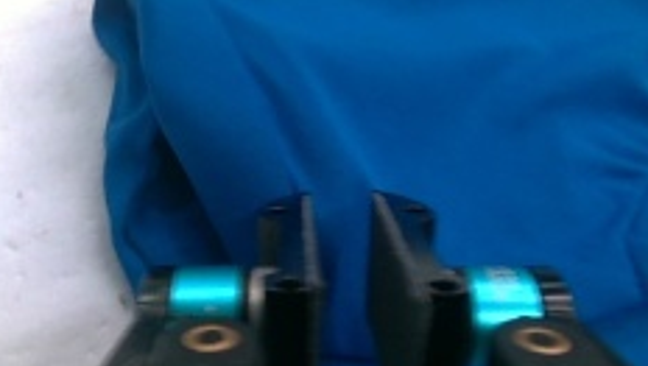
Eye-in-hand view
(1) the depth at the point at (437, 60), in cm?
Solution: The point at (437, 60) sits about 15.4 cm away.
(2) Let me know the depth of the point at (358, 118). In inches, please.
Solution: About 5.2 in.
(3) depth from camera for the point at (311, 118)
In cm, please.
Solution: Roughly 11.9 cm.
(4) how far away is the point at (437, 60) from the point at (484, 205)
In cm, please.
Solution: About 3.9 cm, straight-line.
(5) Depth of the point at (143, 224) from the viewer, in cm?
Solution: I'd say 10.1 cm.
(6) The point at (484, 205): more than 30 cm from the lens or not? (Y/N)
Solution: N
